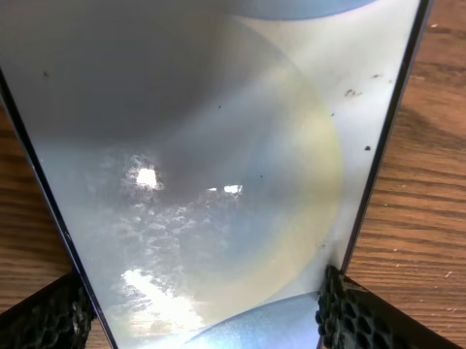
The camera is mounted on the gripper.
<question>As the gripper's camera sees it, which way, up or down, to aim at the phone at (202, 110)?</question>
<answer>It's up.</answer>
